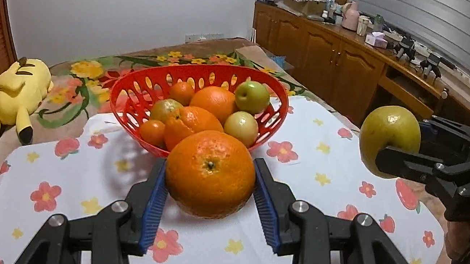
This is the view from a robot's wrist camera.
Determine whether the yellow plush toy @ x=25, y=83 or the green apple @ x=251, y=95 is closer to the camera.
green apple

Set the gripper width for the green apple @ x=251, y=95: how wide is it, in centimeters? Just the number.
5.2

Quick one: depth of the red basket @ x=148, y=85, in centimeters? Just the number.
37.9

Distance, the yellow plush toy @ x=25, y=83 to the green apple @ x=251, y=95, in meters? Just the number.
0.905

